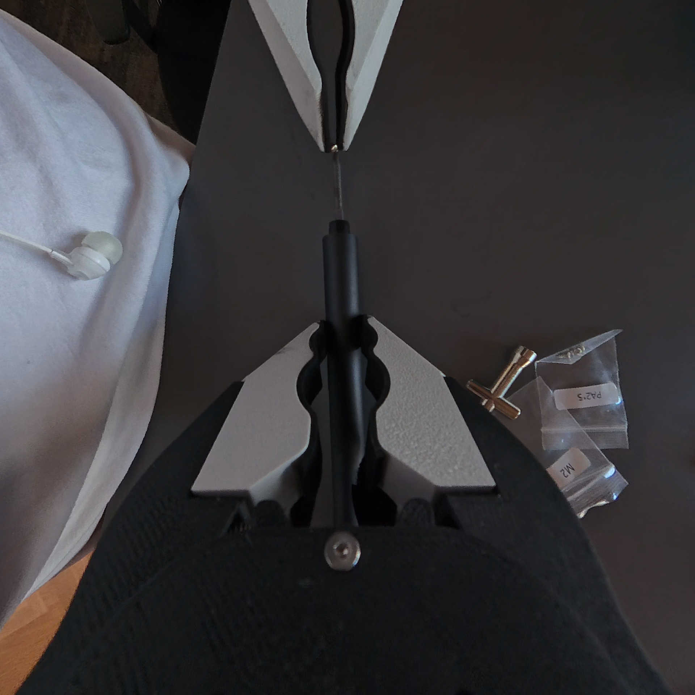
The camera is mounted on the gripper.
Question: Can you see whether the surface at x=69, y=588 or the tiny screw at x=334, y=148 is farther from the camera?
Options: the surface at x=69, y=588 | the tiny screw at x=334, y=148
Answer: the surface at x=69, y=588

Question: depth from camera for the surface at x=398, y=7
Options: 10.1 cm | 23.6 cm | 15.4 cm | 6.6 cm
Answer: 10.1 cm

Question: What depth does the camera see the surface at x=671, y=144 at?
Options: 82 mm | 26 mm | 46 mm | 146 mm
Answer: 146 mm

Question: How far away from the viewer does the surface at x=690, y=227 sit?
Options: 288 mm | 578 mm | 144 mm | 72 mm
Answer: 144 mm

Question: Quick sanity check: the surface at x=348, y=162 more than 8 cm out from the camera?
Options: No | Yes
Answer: Yes

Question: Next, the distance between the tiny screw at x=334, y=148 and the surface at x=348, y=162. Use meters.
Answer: 0.024 m.

